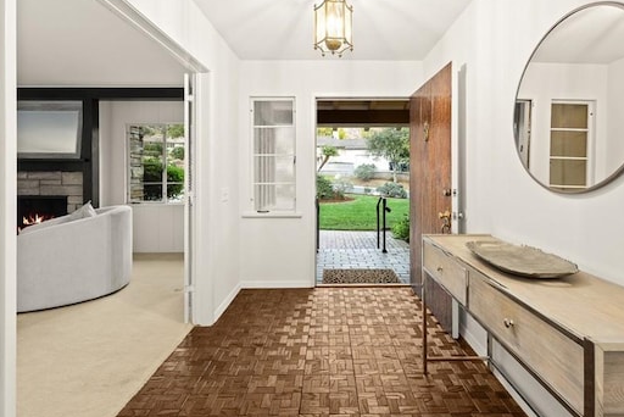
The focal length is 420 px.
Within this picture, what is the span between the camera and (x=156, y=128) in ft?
21.4

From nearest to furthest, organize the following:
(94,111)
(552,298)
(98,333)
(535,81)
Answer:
(552,298) < (535,81) < (98,333) < (94,111)

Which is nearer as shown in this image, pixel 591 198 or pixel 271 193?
pixel 591 198

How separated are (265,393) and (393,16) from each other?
2730 mm

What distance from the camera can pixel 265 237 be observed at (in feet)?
14.7

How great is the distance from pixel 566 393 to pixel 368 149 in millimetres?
9781

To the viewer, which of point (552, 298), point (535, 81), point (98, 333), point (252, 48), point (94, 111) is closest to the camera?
point (552, 298)

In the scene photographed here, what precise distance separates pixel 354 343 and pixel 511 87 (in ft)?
6.39

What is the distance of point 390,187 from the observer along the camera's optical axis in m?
10.5

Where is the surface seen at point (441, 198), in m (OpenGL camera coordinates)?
(1.01, 0.08, -3.20)

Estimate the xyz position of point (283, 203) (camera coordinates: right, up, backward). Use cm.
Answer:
(-30, 6, -452)

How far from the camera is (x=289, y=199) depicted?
4.52 metres

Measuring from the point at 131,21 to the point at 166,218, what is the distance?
15.0 feet

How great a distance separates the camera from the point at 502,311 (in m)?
1.44

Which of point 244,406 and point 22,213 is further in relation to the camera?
point 22,213

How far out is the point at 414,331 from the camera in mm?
3175

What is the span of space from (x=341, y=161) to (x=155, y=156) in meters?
5.41

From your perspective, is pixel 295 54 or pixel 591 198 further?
pixel 295 54

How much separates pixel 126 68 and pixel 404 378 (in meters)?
4.52

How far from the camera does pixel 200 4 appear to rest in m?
3.00

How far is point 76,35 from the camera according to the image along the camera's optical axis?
3881mm

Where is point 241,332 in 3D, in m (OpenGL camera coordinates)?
(-0.53, -0.94, -3.26)

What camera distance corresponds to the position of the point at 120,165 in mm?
6423
